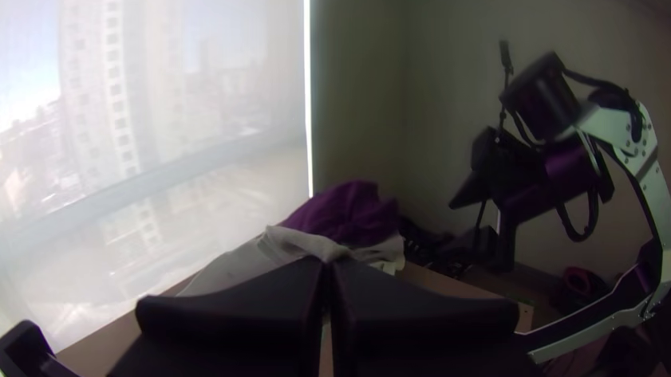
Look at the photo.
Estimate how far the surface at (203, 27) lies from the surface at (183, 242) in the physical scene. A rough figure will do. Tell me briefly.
Around 676 mm.
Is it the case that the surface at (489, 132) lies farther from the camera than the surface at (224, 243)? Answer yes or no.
no
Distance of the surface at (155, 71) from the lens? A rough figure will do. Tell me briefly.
The surface at (155, 71) sits about 566 mm away.
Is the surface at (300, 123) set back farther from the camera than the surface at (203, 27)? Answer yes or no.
yes
